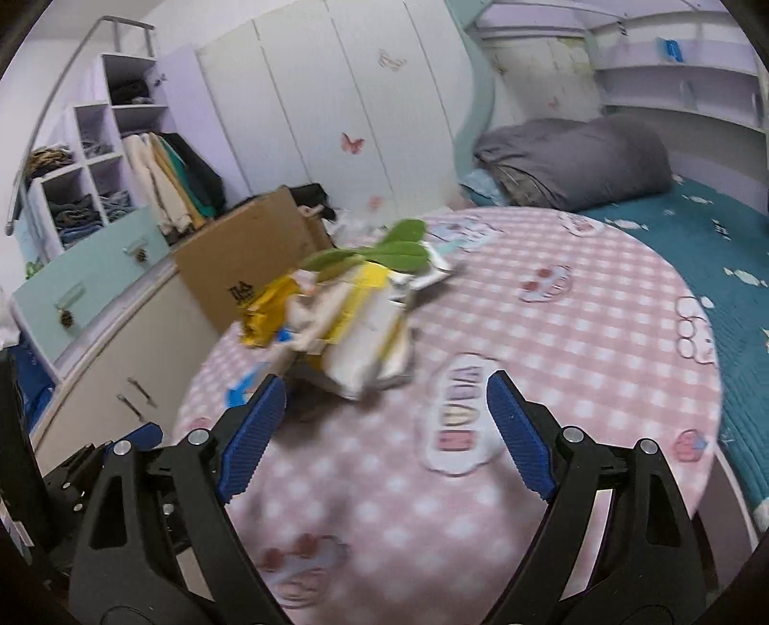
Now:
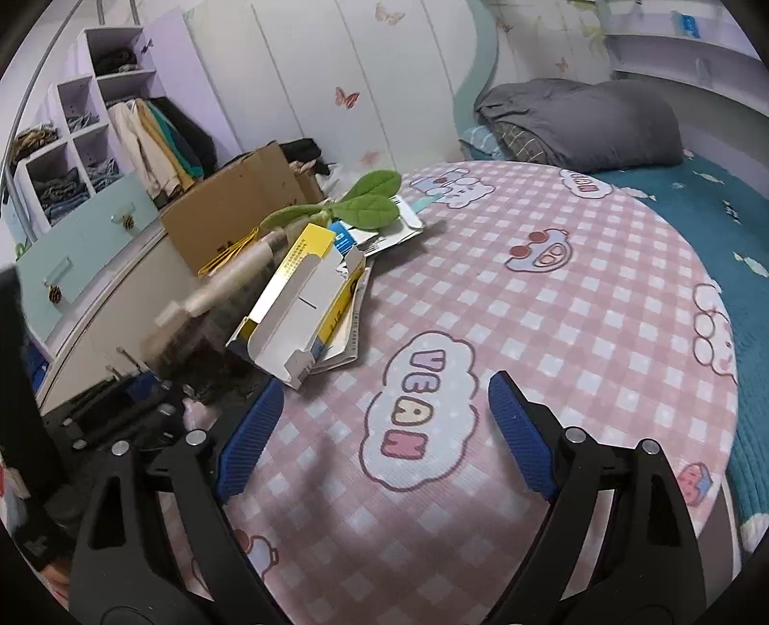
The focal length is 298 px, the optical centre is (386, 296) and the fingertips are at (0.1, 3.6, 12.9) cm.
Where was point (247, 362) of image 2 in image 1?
[308, 384]
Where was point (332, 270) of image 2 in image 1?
[388, 302]
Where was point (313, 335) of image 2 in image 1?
[376, 358]
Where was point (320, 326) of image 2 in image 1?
[381, 350]
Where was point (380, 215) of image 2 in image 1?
[413, 259]
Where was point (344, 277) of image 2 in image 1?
[397, 308]
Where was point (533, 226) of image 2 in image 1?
[539, 264]
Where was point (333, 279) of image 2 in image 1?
[391, 313]
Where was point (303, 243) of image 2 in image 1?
[365, 279]
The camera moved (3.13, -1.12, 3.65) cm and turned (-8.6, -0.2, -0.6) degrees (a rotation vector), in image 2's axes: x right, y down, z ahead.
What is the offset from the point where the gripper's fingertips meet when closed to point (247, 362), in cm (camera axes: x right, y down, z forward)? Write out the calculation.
In image 1: (308, 384)
Lens distortion: too large to triangulate
Estimated depth ≈ 17.2 cm
Right of the camera ≈ -8.9 cm
Down from the camera ≈ 4.2 cm
From the fingertips = (right, down, depth) - fingertips = (-8.9, 4.2, 17.2) - (0.1, 3.6, 12.9) = (-9.0, 0.6, 4.3) cm
If I closed now, would that point be between the fingertips? no
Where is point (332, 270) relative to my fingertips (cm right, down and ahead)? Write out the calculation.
In image 1: (388, 302)
Lens distortion: small
With the camera's turn undone = (388, 302) rotated by (8.6, 0.2, 0.6) degrees = (389, 257)
Parallax in x = 389 - 332 = 57 px
Pixels from centre = 389 - 386 = 3 px
Depth = (focal length × move right - pixels from centre × move ahead) / parallax = (298 × 3.13 - 3 × 3.65) / 57 = (932.74 - 10.95) / 57 = 921.79 / 57 = 16.2 cm
Right of the camera = (x - centre x) × depth / focal length = (332 - 386) × 16.2 / 298 = -2.9 cm
Down from the camera = (y - centre y) × depth / focal length = (270 - 296) × 16.2 / 298 = -1.4 cm
From the fingertips = (right, down, depth) - fingertips = (-2.9, -1.4, 16.2) - (0.1, 3.6, 12.9) = (-3.0, -5.0, 3.3) cm
If I closed now, would that point be between the fingertips? no
